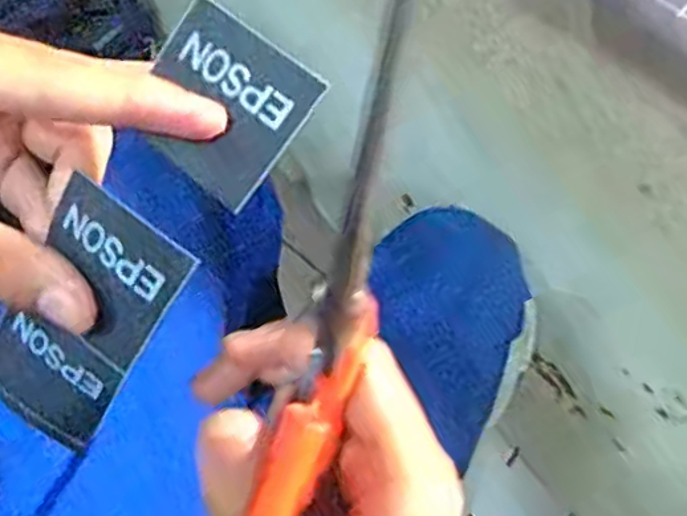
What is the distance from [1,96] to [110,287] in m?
0.056

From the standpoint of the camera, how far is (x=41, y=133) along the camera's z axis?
21.2cm

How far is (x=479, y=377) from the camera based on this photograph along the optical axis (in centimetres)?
58.0

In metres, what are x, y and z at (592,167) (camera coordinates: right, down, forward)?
(0.221, -0.088, 0.749)

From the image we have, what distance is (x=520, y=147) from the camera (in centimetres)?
78.9

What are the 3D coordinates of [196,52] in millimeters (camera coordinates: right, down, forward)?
(-38, -52, 184)

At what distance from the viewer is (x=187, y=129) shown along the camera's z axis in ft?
0.597

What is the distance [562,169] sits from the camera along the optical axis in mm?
766

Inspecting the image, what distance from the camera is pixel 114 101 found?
6.99 inches

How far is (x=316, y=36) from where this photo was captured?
0.788 m

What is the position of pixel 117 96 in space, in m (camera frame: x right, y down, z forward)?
(-0.056, -0.040, 0.178)

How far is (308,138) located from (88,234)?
0.672m

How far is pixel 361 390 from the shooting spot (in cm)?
22.2

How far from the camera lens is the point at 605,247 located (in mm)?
735
